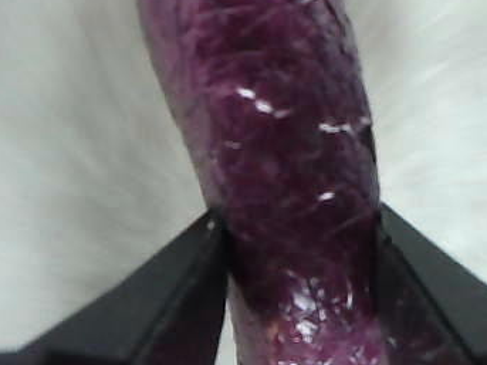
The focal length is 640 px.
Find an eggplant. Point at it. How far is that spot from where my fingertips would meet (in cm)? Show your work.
Where the fingertips would meet: at (300, 225), depth ≈ 13.3 cm
Eggplant: at (247, 29), depth ≈ 10.6 cm
Ahead = object depth − fingertip depth = 10.6 − 13.3 = -2.7 cm
Right of the fingertips ≈ -0.9 cm
Down from the fingertips ≈ -3.8 cm
Total distance = √(ahead² + right² + down²) = √((-2.7)² + (-0.9)² + (-3.8)²) = 4.7 cm
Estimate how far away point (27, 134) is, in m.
0.210
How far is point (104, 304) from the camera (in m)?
0.090
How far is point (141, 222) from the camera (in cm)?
21.5
